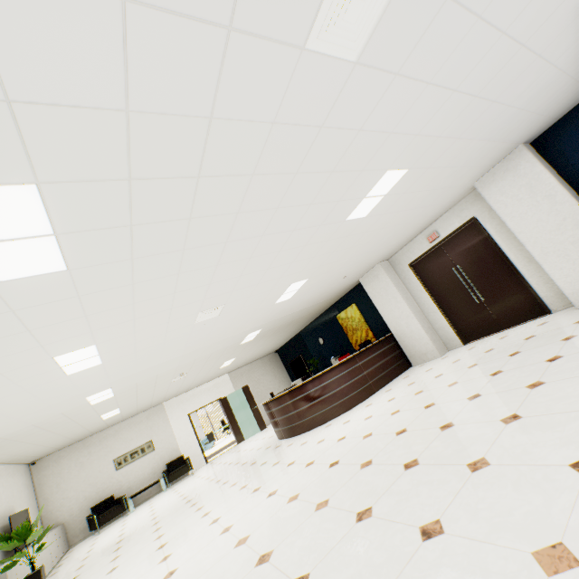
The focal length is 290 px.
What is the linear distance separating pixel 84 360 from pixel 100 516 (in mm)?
8349

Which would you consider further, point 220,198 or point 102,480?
point 102,480

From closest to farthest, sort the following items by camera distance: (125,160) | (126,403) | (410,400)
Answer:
(125,160) → (410,400) → (126,403)

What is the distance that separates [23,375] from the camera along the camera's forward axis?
3865 millimetres

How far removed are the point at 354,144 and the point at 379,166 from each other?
766mm

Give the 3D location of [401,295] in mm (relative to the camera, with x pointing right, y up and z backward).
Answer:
(3133, -165, -8117)

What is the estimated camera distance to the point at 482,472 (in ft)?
7.42

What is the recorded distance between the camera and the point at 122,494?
1042 cm

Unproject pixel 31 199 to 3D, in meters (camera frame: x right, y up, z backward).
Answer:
(-1.61, 0.56, -1.80)

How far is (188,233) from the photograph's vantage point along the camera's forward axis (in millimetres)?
2879

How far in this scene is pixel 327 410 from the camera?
724 centimetres

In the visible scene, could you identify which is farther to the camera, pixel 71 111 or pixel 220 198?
pixel 220 198

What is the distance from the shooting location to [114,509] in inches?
373

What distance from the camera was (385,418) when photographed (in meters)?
4.95

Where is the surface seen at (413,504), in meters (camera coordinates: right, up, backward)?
(1.00, -1.73, -2.33)

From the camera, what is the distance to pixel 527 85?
352 cm

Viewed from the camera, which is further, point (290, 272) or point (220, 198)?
point (290, 272)

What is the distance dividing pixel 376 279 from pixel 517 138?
450cm

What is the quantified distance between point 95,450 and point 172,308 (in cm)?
1012

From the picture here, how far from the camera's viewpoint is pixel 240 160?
7.72 feet

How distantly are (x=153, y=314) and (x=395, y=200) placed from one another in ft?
13.6

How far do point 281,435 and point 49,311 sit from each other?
688 centimetres

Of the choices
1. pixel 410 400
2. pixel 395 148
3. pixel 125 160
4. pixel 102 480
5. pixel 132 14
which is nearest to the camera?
pixel 132 14
